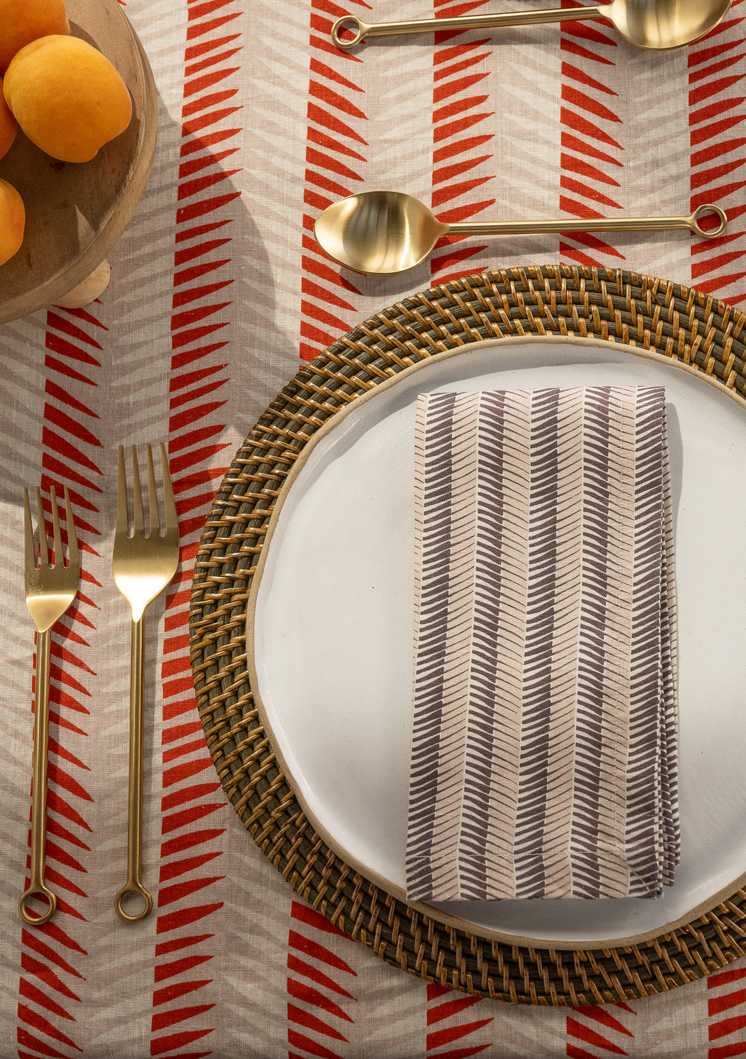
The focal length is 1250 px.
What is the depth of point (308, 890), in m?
0.55
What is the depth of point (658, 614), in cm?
51.8
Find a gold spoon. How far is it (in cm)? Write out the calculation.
Position in the image: (419, 230)
Endpoints: (314, 233), (727, 220)
Span in the image = sqrt((727 - 314)^2 + (233 - 220)^2) = 413 px
Actual span: about 19.3 cm
Depth = focal length * actual span / span in the image = 1250 * 19.3 / 413 = 58.4 cm
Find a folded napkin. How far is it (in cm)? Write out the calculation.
Position in the image: (543, 645)
Endpoints: (543, 895), (547, 391)
Span in the image = sqrt((547 - 543)^2 + (895 - 391)^2) = 504 px
Actual span: about 21.1 cm
Depth = focal length * actual span / span in the image = 1250 * 21.1 / 504 = 52.3 cm
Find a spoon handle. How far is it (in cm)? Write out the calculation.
Position in the image: (597, 225)
Endpoints: (448, 230), (726, 221)
Span in the image = sqrt((726 - 448)^2 + (230 - 221)^2) = 278 px
Actual span: about 12.9 cm
Depth = focal length * actual span / span in the image = 1250 * 12.9 / 278 = 58.0 cm
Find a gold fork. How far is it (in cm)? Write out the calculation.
Position in the image: (141, 588)
Endpoints: (132, 918), (150, 448)
Span in the image = sqrt((150 - 132)^2 + (918 - 448)^2) = 470 px
Actual span: about 21.8 cm
Depth = focal length * actual span / span in the image = 1250 * 21.8 / 470 = 58.0 cm
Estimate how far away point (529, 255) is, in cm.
59.2
